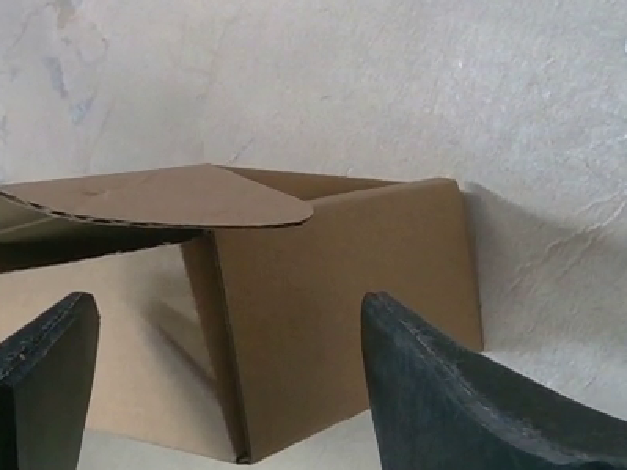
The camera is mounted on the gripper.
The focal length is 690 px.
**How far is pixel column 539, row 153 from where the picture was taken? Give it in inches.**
7.5 inches.

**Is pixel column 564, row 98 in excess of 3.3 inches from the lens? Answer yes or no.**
Yes.

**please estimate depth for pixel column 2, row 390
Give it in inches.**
3.4 inches.

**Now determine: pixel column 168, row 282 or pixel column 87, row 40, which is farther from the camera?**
Pixel column 87, row 40.

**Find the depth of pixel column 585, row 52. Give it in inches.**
7.2 inches.

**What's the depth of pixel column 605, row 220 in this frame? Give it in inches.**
7.1 inches.

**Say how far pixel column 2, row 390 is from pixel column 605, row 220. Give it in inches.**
5.9 inches.

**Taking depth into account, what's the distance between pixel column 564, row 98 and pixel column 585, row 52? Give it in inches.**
0.5 inches.

